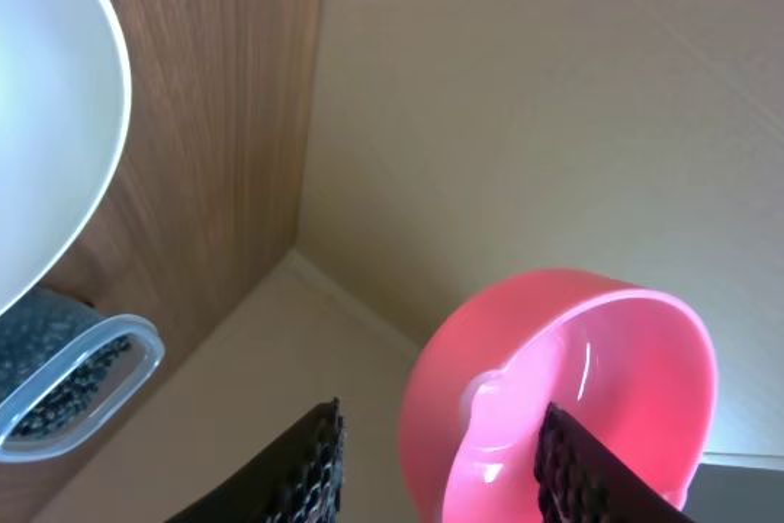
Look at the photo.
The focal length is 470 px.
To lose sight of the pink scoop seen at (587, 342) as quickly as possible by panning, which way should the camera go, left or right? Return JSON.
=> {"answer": "left"}
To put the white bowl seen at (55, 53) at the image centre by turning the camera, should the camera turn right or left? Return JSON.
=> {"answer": "left"}
